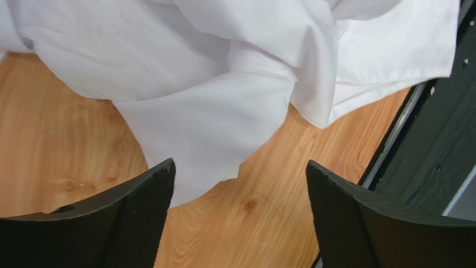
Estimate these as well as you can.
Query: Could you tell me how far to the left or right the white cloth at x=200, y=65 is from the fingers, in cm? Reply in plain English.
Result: Centering the tool tip on the white cloth at x=200, y=65 calls for a sideways translation of 3.5 cm to the left.
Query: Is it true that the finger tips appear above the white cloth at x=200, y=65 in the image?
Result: No.
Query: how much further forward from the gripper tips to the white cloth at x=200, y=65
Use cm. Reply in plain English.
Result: In the pointing direction, the distance still to close between the jaws and the white cloth at x=200, y=65 is 9.9 cm.
